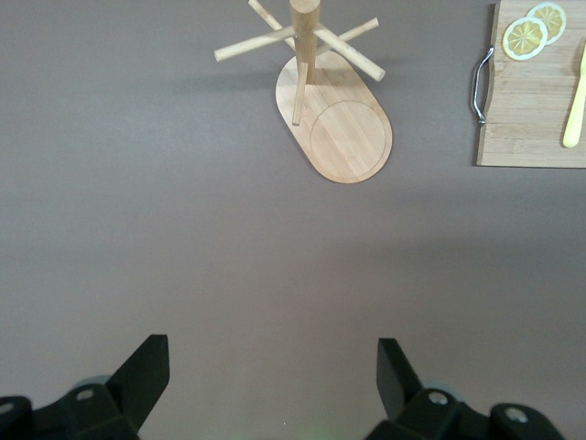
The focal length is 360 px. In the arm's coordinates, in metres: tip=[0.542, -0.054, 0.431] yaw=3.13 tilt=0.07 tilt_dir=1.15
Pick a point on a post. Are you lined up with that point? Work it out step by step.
Post: pixel (299, 16)
Spot straight below the gripper: (296, 221)
Gap right in the image: about 0.015 m
Gap up in the image: about 0.208 m
Image right, in the arm's axes = (cos(yaw), sin(yaw)) = (cos(3.13), sin(3.13)) = (-1.000, 0.012)
Image up, in the arm's axes = (-sin(yaw), cos(yaw)) = (-0.012, -1.000)
Move = gap right * image right + gap up * image up = 0.015 * (-1.000, 0.012) + 0.208 * (-0.012, -1.000) = (-0.017, -0.208) m
New position = tip + move = (0.542, -0.054) + (-0.017, -0.208) = (0.525, -0.262) m
Distance to move = sqrt((-0.017)^2 + (-0.208)^2) = 0.209 m
Lined up (within 0.02 m)? 0.209 >= 0.02, so no
